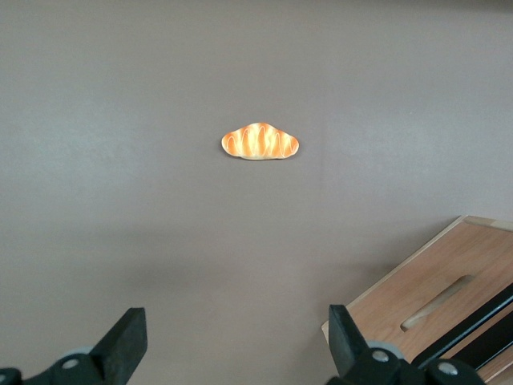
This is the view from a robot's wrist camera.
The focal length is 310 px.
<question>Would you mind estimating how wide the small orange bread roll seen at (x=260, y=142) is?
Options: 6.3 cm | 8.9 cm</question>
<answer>6.3 cm</answer>
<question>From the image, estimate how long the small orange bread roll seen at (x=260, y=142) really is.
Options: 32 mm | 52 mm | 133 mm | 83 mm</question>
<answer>133 mm</answer>
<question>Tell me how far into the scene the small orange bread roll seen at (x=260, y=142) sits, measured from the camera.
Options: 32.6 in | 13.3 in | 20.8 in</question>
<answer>20.8 in</answer>
